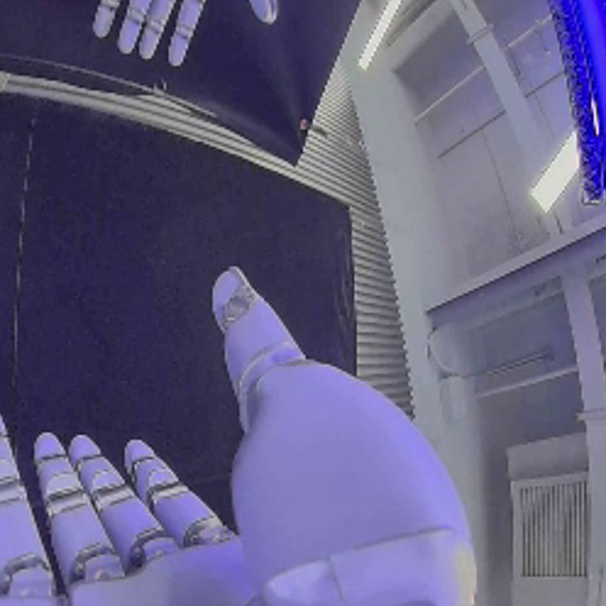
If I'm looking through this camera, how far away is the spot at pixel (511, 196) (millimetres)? 2319 millimetres.
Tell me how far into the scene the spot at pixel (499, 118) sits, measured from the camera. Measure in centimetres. 235.9 centimetres.
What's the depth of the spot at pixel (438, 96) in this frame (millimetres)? 2585 millimetres.
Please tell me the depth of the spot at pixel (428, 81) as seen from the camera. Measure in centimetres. 259.8 centimetres.
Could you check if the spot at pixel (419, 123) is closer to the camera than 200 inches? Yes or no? Yes.
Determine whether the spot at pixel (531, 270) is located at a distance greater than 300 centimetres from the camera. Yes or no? No.
